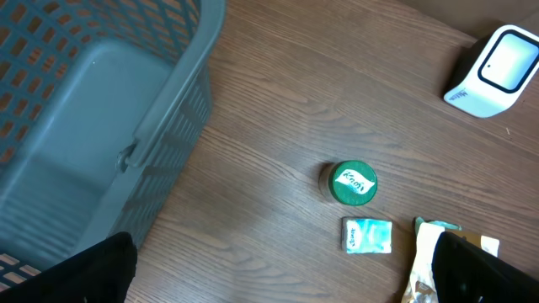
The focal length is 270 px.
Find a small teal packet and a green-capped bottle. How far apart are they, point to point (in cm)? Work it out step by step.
Small teal packet: pixel (365, 231), depth ≈ 43.7 cm
Green-capped bottle: pixel (349, 181), depth ≈ 38.7 cm
Difference in the image plane ≈ 9.6 cm
Depth difference = 43.7 - 38.7 = 5.0 cm
Total distance = √(difference in the image plane² + depth difference²) = √(9.6² + 5.0²) = 10.8 cm
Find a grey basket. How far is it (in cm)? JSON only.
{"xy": [105, 101], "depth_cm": 44.2}
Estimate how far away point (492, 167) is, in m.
0.488
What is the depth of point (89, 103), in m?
0.439
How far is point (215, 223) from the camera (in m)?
0.455
